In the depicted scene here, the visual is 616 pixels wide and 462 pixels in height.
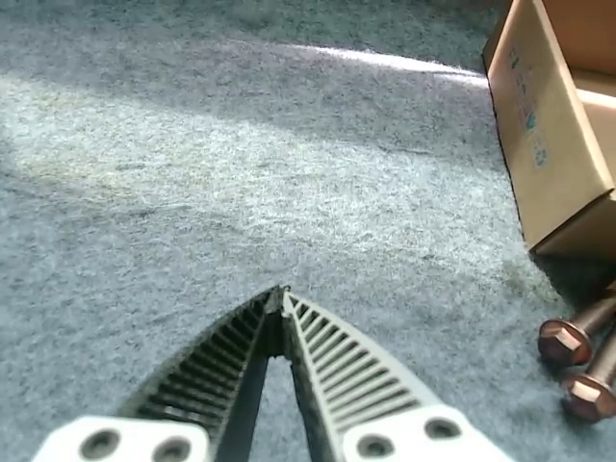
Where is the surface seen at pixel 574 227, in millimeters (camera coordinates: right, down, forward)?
(112, -1, 184)

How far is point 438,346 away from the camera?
17.7 cm

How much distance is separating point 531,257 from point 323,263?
0.330 feet

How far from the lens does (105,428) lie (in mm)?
70

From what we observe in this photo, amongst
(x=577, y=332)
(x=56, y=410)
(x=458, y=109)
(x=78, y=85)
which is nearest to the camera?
(x=56, y=410)

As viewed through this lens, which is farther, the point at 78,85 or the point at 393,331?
the point at 78,85

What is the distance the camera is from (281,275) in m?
0.182

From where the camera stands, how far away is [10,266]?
168 millimetres

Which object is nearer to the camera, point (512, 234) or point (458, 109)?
point (512, 234)

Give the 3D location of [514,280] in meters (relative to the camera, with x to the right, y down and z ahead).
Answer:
(0.094, 0.023, 0.198)

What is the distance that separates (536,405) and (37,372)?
0.186 m

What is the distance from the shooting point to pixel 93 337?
6.26 inches

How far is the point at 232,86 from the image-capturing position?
0.771 ft

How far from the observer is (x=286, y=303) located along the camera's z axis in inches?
4.77

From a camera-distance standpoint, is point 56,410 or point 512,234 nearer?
point 56,410

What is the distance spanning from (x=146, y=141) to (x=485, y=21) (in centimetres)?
24.7

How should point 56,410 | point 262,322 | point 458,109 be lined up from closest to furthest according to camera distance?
point 262,322, point 56,410, point 458,109

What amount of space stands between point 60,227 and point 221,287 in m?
0.071

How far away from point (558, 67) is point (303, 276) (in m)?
0.151

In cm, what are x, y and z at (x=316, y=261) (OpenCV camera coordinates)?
(0.3, 1.3, 18.8)

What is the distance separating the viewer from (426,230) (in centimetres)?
20.5

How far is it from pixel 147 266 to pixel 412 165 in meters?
0.138

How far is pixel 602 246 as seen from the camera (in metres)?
0.196
